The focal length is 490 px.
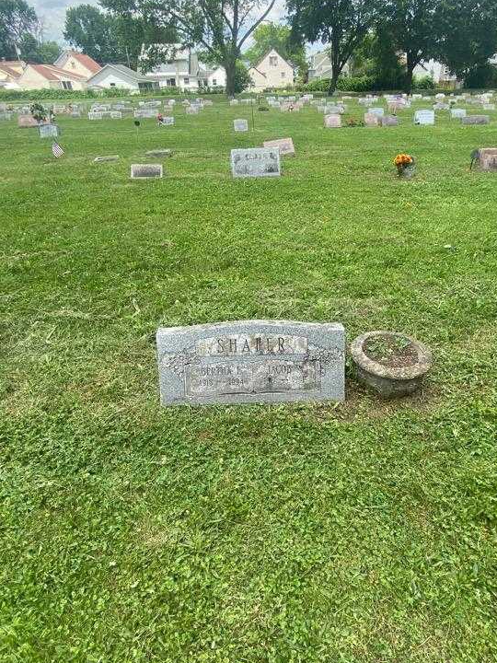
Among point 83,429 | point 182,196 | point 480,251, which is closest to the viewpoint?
point 83,429

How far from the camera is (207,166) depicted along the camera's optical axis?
13.9 m

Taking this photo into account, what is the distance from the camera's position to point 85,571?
9.65 feet

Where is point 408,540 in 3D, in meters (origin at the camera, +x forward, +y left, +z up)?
(2.94, -1.00, -1.31)

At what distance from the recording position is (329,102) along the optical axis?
3552 centimetres

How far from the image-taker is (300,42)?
49.1m

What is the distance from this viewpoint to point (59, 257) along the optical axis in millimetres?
7795

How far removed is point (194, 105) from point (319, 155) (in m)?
23.4

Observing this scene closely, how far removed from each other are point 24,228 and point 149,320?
188 inches

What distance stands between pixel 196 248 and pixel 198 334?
402 cm

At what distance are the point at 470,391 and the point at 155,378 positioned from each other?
2.92 metres

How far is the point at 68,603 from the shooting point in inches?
108

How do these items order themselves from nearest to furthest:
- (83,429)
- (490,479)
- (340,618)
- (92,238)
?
(340,618), (490,479), (83,429), (92,238)

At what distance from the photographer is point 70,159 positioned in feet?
52.4

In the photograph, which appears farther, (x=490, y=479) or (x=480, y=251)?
(x=480, y=251)

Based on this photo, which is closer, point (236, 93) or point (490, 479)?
point (490, 479)

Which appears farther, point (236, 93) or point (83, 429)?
point (236, 93)

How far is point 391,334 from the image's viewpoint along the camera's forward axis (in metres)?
4.59

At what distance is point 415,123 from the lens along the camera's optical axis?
2191 cm

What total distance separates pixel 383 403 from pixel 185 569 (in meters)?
2.14

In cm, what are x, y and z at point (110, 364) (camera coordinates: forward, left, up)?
(505, 138, -34)

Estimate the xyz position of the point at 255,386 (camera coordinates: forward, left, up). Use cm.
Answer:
(420, -6, -48)

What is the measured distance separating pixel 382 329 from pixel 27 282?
15.8ft
